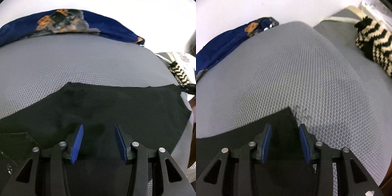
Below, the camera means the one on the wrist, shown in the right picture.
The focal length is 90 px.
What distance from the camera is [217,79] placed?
0.804ft

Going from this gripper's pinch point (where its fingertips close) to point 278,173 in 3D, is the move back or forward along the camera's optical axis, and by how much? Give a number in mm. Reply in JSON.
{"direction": "back", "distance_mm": 23}

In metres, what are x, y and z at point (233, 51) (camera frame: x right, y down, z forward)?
(-0.253, -0.204, 0.298)

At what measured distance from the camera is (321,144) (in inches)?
3.04

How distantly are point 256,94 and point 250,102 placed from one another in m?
0.020

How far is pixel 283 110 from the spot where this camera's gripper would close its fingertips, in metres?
0.033

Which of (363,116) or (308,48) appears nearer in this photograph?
(363,116)

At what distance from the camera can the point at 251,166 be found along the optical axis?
0.049 meters

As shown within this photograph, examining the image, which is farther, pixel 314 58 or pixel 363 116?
pixel 314 58

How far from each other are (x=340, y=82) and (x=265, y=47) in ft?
0.757

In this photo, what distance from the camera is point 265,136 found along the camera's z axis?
9.0 centimetres

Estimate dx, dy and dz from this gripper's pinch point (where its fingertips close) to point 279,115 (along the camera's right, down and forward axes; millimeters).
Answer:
(-13, -14, 20)

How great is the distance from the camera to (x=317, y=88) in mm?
158

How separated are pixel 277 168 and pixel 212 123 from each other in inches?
8.20

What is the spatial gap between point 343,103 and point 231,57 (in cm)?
39.3

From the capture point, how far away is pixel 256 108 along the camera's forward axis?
163 mm

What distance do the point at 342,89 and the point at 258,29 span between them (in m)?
0.391

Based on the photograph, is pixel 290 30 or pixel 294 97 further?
pixel 290 30

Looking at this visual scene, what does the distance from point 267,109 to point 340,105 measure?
0.405 ft

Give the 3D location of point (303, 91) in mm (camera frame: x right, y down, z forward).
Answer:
(17, -12, 160)

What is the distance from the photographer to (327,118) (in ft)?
0.436

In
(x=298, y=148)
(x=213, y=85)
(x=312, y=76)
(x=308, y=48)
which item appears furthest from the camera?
(x=213, y=85)

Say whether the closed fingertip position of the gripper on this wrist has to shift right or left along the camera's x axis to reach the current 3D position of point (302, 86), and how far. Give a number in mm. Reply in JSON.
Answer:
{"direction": "right", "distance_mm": 26}

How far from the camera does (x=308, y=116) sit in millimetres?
139

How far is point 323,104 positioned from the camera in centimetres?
14.3

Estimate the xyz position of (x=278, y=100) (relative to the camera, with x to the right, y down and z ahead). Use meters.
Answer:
(-0.028, 0.004, 0.162)

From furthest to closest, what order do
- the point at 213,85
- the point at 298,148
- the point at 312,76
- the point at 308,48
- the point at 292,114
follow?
the point at 213,85, the point at 308,48, the point at 312,76, the point at 292,114, the point at 298,148
